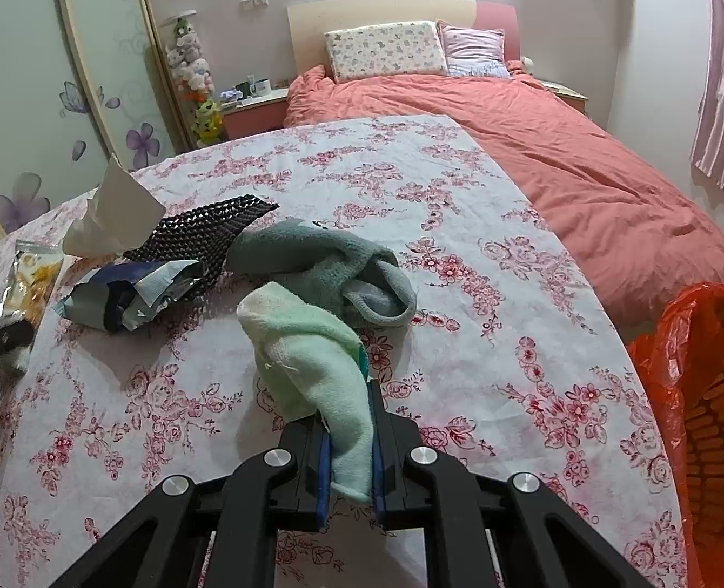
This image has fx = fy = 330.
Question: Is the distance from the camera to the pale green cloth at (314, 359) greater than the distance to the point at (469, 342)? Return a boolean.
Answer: False

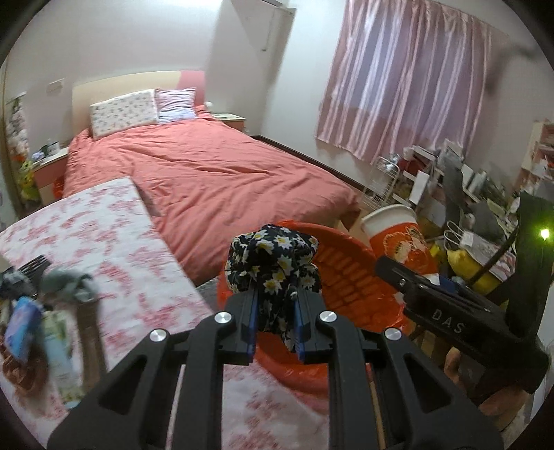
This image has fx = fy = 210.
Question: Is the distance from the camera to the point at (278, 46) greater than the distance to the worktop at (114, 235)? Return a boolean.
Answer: True

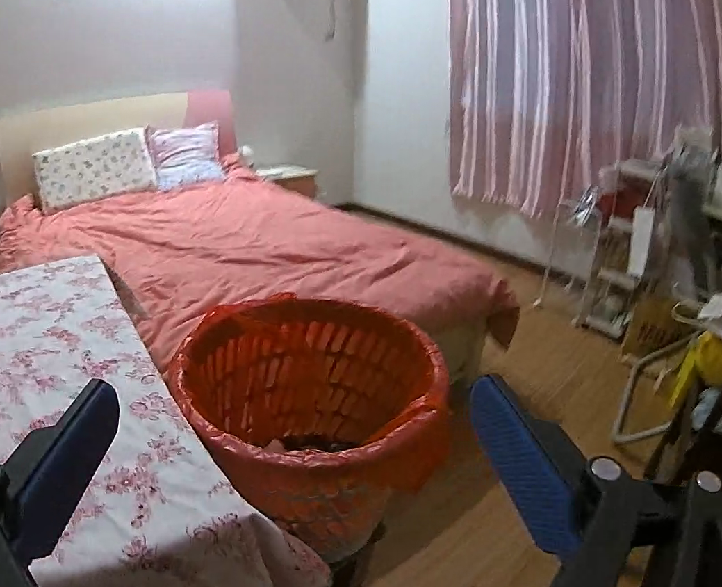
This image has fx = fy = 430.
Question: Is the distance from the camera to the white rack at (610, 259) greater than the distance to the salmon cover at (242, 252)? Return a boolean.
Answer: True

